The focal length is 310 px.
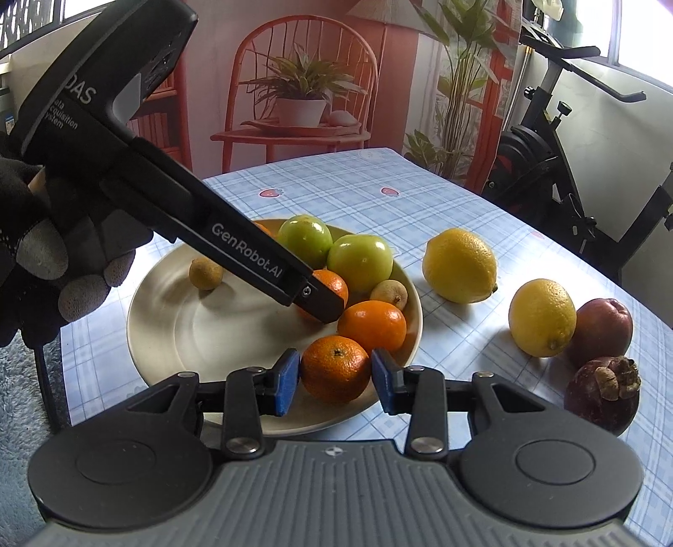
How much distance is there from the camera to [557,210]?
684 mm

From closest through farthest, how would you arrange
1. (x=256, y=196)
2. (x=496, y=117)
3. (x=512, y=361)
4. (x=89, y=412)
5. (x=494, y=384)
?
(x=494, y=384) < (x=89, y=412) < (x=512, y=361) < (x=256, y=196) < (x=496, y=117)

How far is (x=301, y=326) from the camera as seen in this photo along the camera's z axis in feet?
0.635

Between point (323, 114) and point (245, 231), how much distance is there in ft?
2.459

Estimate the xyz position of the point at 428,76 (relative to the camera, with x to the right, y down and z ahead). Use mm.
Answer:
(275, -552, 738)

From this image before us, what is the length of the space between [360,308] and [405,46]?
2.694ft

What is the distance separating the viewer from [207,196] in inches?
4.09

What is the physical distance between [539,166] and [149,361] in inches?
43.00

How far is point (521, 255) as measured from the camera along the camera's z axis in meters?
0.304

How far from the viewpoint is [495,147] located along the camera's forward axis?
2.996 feet

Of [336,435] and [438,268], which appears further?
[438,268]

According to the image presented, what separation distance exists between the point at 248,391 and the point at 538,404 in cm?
7.6

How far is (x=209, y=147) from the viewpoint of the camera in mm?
723

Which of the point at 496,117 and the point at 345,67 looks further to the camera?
the point at 496,117

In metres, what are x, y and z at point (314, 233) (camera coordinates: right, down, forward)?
(-0.011, -0.026, 0.207)

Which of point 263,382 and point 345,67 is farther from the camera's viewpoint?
point 345,67

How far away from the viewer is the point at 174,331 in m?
0.177

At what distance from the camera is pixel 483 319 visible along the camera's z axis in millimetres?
217

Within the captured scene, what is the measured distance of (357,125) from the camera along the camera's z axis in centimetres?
79.3

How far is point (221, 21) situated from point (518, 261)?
0.774 metres

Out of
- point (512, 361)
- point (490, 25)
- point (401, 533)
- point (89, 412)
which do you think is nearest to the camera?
point (401, 533)

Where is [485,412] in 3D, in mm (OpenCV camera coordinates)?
(37, 34, 65)

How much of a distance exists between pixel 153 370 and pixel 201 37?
75.7 centimetres
